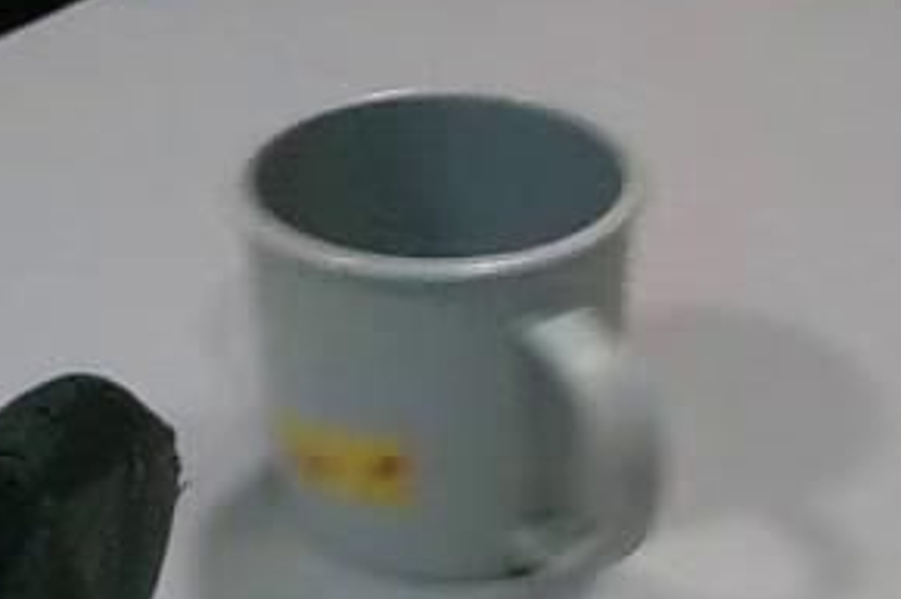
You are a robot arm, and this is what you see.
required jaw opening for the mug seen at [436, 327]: 70 millimetres
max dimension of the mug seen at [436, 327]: 106 millimetres
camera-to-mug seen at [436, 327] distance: 222 millimetres
